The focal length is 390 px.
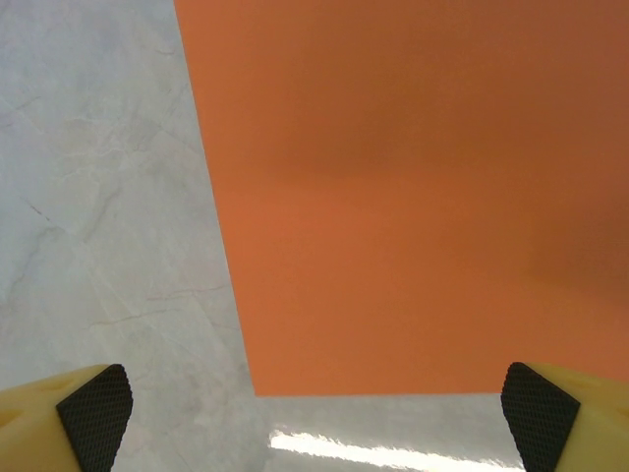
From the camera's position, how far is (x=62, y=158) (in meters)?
0.20

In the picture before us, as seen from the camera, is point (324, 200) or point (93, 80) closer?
point (324, 200)

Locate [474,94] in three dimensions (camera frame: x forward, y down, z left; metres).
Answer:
(0.121, -0.045, -0.052)

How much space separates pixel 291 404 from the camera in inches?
6.30

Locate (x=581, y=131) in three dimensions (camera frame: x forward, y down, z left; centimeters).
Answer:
(11.0, -3.1, -7.8)

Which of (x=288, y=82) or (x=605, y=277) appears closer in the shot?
(x=605, y=277)

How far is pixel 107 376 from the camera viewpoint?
0.279ft

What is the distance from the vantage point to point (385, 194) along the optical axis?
0.444 ft

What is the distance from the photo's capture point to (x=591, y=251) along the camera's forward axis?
112 mm

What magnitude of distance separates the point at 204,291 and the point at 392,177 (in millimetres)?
97

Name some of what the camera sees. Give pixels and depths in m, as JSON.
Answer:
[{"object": "sheet", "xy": [412, 198], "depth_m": 0.131}]

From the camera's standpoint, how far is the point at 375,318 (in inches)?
5.56

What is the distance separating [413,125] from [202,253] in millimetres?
103

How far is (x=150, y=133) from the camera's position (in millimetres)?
177

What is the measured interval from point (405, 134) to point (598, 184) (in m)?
0.06

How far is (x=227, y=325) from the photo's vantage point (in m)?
0.17

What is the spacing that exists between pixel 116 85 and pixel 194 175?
6.4 centimetres

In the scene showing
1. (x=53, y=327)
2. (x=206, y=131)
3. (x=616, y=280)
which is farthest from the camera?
(x=53, y=327)
